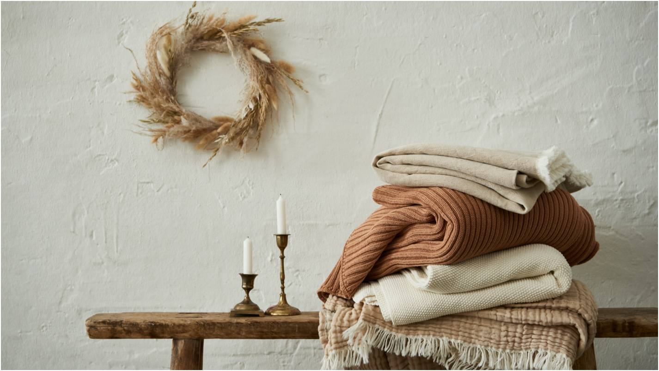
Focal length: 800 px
[INFO] the white taper candle at x=281, y=216 aperture needed: 0.02 m.
[INFO] the brass candlestick holder at x=283, y=302 span: 0.18 m.
[INFO] the beige muslin blanket at x=483, y=171 span: 0.43 m.
